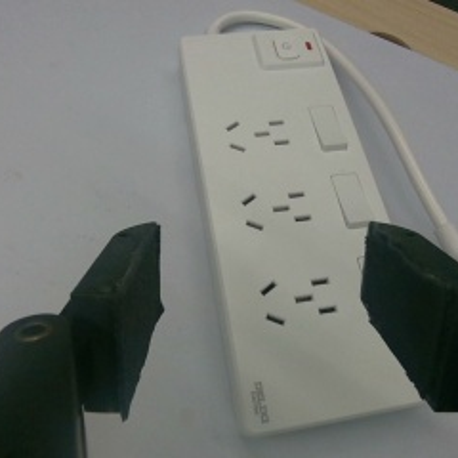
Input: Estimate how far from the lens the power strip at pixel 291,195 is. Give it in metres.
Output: around 0.200 metres
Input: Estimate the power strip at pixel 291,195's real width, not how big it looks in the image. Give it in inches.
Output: around 3.3 inches
